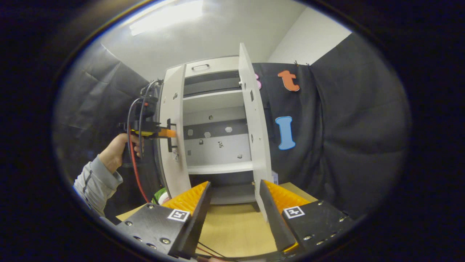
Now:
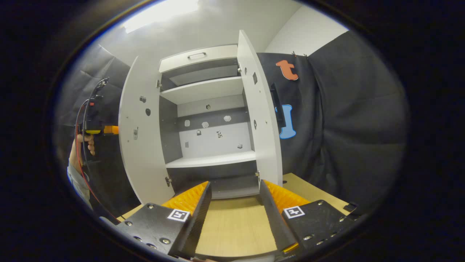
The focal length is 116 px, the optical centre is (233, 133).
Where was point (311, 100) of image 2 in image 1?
[312, 111]
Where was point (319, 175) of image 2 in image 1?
[317, 184]
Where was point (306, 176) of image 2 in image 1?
[305, 186]
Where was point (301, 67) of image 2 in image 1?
[303, 77]
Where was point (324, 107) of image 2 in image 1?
[324, 118]
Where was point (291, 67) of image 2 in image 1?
[293, 77]
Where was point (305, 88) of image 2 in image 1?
[306, 98]
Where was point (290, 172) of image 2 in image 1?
[288, 182]
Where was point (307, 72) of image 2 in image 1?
[309, 83]
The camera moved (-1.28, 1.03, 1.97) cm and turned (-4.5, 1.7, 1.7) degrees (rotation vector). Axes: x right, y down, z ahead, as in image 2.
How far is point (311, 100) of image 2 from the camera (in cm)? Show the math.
Match in image 1: (312, 111)
Lens distortion: too large to triangulate
Depth by eye ~ 48.3 cm
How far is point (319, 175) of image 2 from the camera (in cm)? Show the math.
Match in image 1: (317, 184)
Lens distortion: too large to triangulate
Depth by eye ~ 52.5 cm
